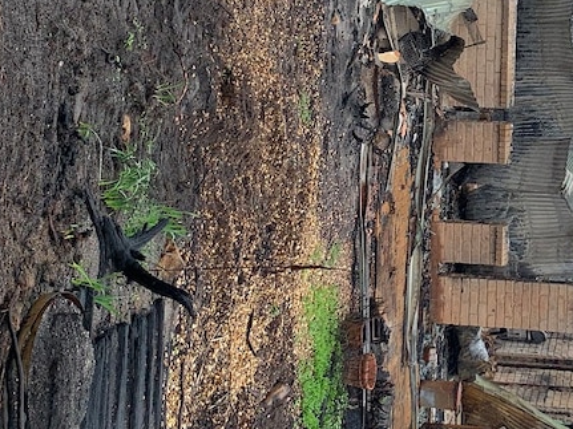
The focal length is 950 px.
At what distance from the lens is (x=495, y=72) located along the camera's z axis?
27.4 feet

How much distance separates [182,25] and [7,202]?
186cm

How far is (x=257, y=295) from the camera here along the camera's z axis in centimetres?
599

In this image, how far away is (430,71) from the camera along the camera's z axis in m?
8.19

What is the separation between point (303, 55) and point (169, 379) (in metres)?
2.74

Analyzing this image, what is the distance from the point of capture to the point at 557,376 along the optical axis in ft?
32.7

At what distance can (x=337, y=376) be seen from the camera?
7.22 m

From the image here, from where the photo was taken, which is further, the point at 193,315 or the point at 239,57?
the point at 239,57

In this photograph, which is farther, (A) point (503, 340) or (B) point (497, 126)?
(A) point (503, 340)

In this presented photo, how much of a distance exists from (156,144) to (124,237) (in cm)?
63

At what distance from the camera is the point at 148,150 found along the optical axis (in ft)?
15.3

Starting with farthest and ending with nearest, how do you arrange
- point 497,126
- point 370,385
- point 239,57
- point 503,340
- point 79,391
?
point 503,340 → point 497,126 → point 370,385 → point 239,57 → point 79,391

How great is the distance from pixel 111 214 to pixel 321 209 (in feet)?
9.38

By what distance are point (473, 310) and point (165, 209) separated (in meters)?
4.84

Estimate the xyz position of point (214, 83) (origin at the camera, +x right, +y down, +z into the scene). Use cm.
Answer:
(-41, -76, 546)

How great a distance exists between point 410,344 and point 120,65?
190 inches

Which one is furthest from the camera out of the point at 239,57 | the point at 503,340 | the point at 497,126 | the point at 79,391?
the point at 503,340

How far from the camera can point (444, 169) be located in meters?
9.21

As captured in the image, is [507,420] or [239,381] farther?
[507,420]

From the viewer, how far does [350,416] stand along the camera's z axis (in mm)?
7395

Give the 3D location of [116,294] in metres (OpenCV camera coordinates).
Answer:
(-0.78, 0.36, 4.36)

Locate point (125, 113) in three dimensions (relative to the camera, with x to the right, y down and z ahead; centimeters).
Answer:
(-76, -47, 445)

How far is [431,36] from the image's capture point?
8287 millimetres
